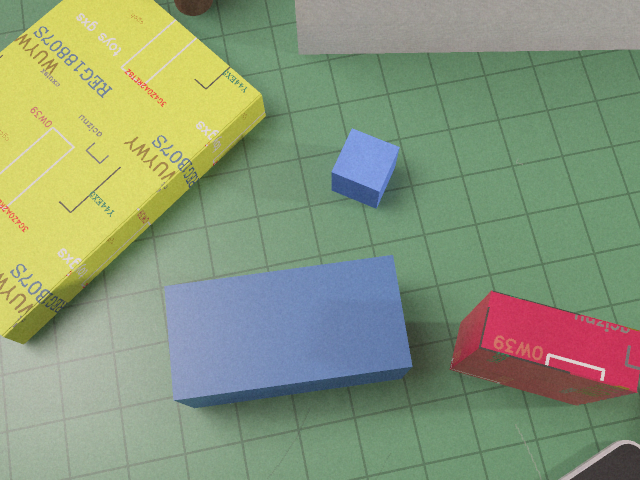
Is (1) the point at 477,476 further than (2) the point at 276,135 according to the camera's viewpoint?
No

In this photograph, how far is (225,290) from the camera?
367 mm

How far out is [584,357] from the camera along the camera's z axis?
329mm

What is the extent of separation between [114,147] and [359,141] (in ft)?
0.46

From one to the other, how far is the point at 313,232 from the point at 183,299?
101mm

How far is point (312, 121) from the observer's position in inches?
17.98

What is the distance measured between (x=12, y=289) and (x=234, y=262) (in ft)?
0.40

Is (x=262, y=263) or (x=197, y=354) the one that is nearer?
(x=197, y=354)

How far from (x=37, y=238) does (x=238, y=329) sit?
5.24 inches

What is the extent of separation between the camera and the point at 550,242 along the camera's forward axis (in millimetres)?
432

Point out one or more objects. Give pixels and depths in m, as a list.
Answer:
- box (547,350): 0.330 m

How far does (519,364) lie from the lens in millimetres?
340

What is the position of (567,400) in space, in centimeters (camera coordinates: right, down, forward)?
(13.4, 8.7, 39.7)

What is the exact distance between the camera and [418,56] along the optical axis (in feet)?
1.54

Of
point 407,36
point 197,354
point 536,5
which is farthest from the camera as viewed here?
point 407,36

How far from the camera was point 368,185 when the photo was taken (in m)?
0.41

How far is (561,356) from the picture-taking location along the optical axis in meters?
0.33

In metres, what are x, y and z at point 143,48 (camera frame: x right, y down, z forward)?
(-0.106, -0.115, 0.441)
